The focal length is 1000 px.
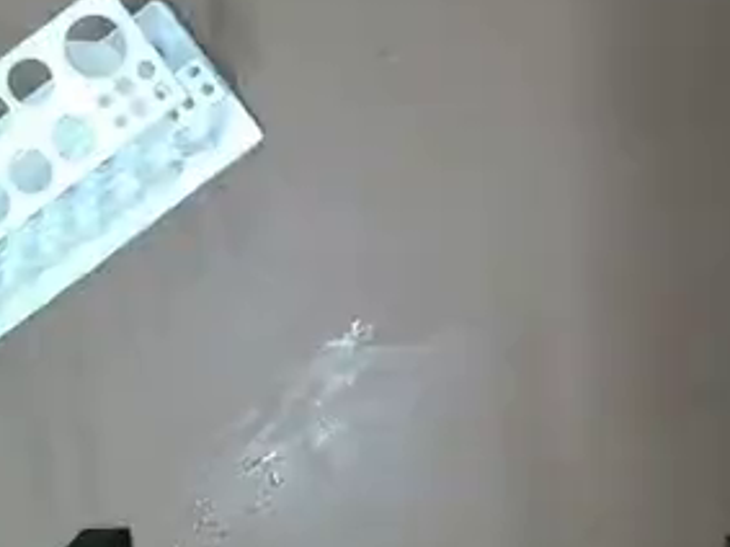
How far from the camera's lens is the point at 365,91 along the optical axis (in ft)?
1.913

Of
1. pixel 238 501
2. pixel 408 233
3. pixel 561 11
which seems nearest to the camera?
pixel 561 11

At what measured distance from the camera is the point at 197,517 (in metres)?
0.648

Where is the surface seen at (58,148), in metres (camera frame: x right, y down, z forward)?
(-0.149, -0.062, 0.509)

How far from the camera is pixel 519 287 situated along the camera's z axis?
594 mm

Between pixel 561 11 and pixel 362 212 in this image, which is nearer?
pixel 561 11

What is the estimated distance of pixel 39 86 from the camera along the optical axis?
539 mm

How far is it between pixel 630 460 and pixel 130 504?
31.2cm

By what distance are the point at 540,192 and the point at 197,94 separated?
0.667 ft

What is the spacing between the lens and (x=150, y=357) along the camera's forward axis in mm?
631

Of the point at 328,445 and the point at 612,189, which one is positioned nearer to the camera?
the point at 612,189

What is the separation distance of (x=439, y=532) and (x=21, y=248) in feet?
0.995

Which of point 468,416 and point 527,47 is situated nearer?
point 527,47

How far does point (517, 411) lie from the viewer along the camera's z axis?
0.609 m

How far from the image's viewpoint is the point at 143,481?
2.124ft

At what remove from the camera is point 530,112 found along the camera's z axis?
1.881 ft

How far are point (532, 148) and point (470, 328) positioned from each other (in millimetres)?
115

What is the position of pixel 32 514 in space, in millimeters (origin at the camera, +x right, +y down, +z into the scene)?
(-205, 150, 661)

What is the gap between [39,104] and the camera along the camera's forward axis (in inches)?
19.89

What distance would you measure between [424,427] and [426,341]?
0.176 feet

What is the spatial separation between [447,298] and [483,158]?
8.6 centimetres

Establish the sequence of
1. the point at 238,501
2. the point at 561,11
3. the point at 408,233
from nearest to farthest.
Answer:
the point at 561,11, the point at 408,233, the point at 238,501

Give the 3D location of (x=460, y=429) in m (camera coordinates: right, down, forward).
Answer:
(0.059, 0.095, 0.616)
